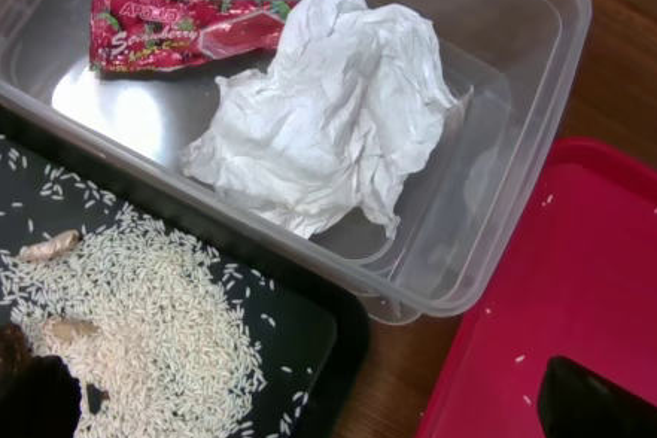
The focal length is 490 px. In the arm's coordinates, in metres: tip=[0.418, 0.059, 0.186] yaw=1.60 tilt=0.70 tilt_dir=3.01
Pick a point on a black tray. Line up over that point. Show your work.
Black tray: pixel (316, 338)
Where the gripper would land: (263, 344)
Offset right in the image ≈ 0.031 m
Offset up in the image ≈ 0.003 m
Image right, in the arm's axes = (cos(yaw), sin(yaw)) = (cos(1.60), sin(1.60)) = (-0.029, 1.000)
Image up, in the arm's axes = (-sin(yaw), cos(yaw)) = (-1.000, -0.029)
Move = offset right * image right + offset up * image up = 0.031 * (-0.029, 1.000) + 0.003 * (-1.000, -0.029) = (-0.004, 0.031) m
Goal = tip + move = (0.418, 0.059) + (-0.004, 0.031) = (0.414, 0.090) m
Length of the move = sqrt((-0.004)^2 + 0.031^2) = 0.031 m
Lined up to begin with (within 0.02 m)? 0.031 >= 0.02, so no
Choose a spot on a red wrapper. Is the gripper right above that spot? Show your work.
Red wrapper: pixel (161, 30)
Where the gripper would land: (263, 344)
Offset right in the image ≈ -0.070 m
Offset up in the image ≈ 0.189 m
Image right, in the arm's axes = (cos(yaw), sin(yaw)) = (cos(1.60), sin(1.60)) = (-0.029, 1.000)
Image up, in the arm's axes = (-sin(yaw), cos(yaw)) = (-1.000, -0.029)
Move = offset right * image right + offset up * image up = -0.070 * (-0.029, 1.000) + 0.189 * (-1.000, -0.029) = (-0.187, -0.075) m
Goal = tip + move = (0.418, 0.059) + (-0.187, -0.075) = (0.231, -0.016) m
Length of the move = sqrt((-0.187)^2 + (-0.075)^2) = 0.201 m
Lined up (within 0.02 m)? 0.201 >= 0.02, so no
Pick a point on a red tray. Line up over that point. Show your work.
Red tray: pixel (638, 286)
Where the gripper would land: (263, 344)
Offset right in the image ≈ 0.248 m
Offset up in the image ≈ 0.036 m
Image right, in the arm's axes = (cos(yaw), sin(yaw)) = (cos(1.60), sin(1.60)) = (-0.029, 1.000)
Image up, in the arm's axes = (-sin(yaw), cos(yaw)) = (-1.000, -0.029)
Move = offset right * image right + offset up * image up = 0.248 * (-0.029, 1.000) + 0.036 * (-1.000, -0.029) = (-0.043, 0.247) m
Goal = tip + move = (0.418, 0.059) + (-0.043, 0.247) = (0.375, 0.306) m
Length of the move = sqrt((-0.043)^2 + 0.247^2) = 0.251 m
Lined up to begin with (within 0.02 m)? 0.251 >= 0.02, so no
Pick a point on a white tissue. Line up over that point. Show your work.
White tissue: pixel (313, 145)
Where the gripper would land: (263, 344)
Offset right in the image ≈ 0.023 m
Offset up in the image ≈ 0.106 m
Image right, in the arm's axes = (cos(yaw), sin(yaw)) = (cos(1.60), sin(1.60)) = (-0.029, 1.000)
Image up, in the arm's axes = (-sin(yaw), cos(yaw)) = (-1.000, -0.029)
Move = offset right * image right + offset up * image up = 0.023 * (-0.029, 1.000) + 0.106 * (-1.000, -0.029) = (-0.107, 0.020) m
Goal = tip + move = (0.418, 0.059) + (-0.107, 0.020) = (0.311, 0.079) m
Length of the move = sqrt((-0.107)^2 + 0.020^2) = 0.109 m
Lined up to begin with (within 0.02 m)? 0.109 >= 0.02, so no
